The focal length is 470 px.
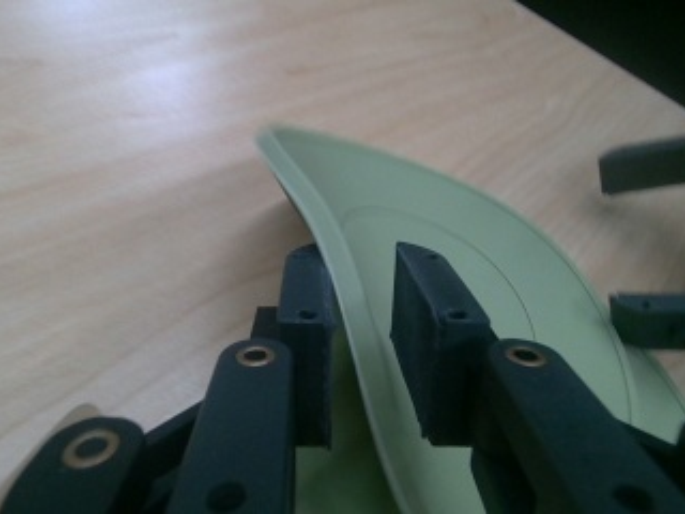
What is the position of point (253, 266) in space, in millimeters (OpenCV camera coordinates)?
(-33, 4, 172)

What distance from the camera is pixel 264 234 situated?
0.599 feet

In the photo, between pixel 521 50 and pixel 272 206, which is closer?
pixel 272 206

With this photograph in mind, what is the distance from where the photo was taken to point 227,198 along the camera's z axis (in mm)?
188

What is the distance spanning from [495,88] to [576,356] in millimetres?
196

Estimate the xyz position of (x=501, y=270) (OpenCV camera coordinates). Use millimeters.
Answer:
(64, 6, 191)

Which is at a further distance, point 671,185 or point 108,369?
point 671,185

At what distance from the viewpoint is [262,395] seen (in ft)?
0.203

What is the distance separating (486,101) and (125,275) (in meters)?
0.237

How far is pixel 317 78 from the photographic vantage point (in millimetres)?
259

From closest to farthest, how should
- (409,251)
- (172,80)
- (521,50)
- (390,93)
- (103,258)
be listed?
(409,251)
(103,258)
(172,80)
(390,93)
(521,50)

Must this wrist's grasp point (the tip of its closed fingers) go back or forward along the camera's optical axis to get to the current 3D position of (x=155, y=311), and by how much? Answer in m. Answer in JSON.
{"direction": "forward", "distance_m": 0.036}

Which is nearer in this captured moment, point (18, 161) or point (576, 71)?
point (18, 161)

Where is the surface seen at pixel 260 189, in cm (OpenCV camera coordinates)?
(-3.5, -2.9, 19.6)

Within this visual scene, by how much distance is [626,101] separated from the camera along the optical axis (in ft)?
1.154

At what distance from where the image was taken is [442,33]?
336mm

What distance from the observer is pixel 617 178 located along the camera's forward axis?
0.241 m

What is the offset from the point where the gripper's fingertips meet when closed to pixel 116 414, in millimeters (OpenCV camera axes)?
(-67, 37, 14)

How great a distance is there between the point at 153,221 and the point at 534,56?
31.4cm

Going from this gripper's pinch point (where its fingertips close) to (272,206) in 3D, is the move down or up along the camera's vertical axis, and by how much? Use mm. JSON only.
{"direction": "up", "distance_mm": 29}

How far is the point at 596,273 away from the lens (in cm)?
22.7

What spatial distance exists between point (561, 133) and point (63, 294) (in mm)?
286

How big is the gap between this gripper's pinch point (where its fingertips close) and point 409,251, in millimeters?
18

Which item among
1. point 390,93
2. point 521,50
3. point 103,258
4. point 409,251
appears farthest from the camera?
point 521,50

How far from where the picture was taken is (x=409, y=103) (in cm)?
26.8

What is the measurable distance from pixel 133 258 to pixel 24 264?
34 mm

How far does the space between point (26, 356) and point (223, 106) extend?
0.467 ft
